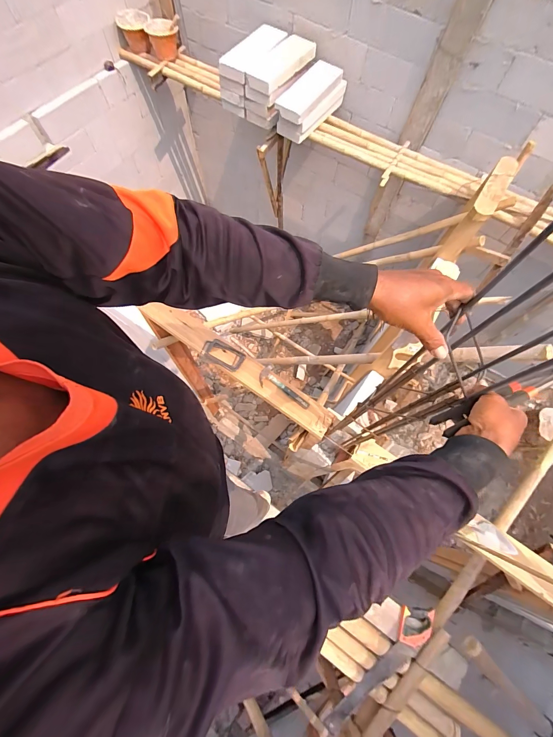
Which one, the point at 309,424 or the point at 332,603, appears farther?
the point at 309,424

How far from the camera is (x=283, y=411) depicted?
1143 mm

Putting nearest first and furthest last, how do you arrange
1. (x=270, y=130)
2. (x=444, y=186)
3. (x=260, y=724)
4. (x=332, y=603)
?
(x=332, y=603), (x=260, y=724), (x=444, y=186), (x=270, y=130)

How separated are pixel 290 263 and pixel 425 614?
4.761 feet

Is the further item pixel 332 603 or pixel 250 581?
pixel 332 603

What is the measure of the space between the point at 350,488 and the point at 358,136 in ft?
8.657

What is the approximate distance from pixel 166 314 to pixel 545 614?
1751mm

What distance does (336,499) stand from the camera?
331 mm

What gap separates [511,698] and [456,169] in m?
2.738

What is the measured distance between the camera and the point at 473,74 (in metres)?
1.764

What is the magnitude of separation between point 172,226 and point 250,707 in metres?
2.179

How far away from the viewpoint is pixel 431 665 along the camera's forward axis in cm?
113.8

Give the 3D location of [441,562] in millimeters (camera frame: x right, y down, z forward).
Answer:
(892, 1053, 1658)

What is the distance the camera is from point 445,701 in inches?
43.64

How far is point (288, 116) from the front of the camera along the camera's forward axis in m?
2.016

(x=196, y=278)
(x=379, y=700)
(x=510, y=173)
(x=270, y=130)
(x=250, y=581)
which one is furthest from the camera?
(x=270, y=130)

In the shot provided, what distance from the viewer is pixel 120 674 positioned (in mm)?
138

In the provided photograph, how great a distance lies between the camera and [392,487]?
0.324m

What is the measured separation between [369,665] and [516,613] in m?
0.812

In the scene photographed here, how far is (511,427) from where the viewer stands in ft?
1.241

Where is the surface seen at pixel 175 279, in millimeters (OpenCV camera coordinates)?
(-112, -100, 342)

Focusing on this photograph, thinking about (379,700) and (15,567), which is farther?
(379,700)

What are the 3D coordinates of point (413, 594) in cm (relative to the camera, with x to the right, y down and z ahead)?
(91.4, 150.0, 203.4)
